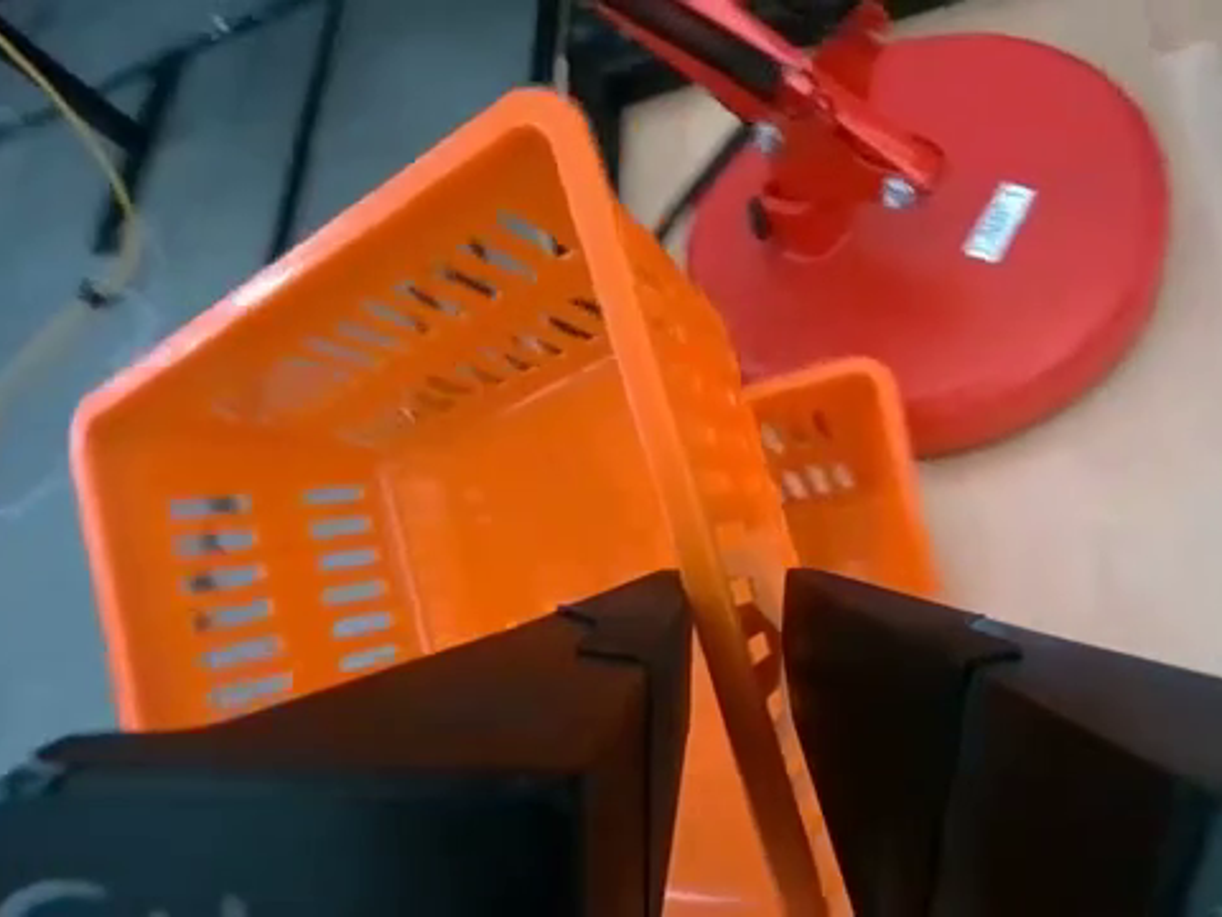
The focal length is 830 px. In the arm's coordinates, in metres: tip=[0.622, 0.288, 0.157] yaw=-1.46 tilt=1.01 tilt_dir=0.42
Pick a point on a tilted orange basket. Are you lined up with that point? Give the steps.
Tilted orange basket: pixel (378, 485)
Where the gripper would land if lowered vertically: (743, 610)
Offset right in the image ≈ -0.090 m
Offset up in the image ≈ 0.053 m
Image right, in the arm's axes = (cos(yaw), sin(yaw)) = (cos(-1.46), sin(-1.46)) = (0.111, -0.994)
Image up, in the arm's axes = (-sin(yaw), cos(yaw)) = (0.994, 0.111)
Move = offset right × image right + offset up × image up = -0.090 × (0.111, -0.994) + 0.053 × (0.994, 0.111) = (0.043, 0.095) m
New position = tip + move = (0.622, 0.288) + (0.043, 0.095) = (0.665, 0.383) m
Length of the move = √(0.043² + 0.095²) = 0.104 m
Lined up (within 0.02 m)? 0.104 ≥ 0.02, so no
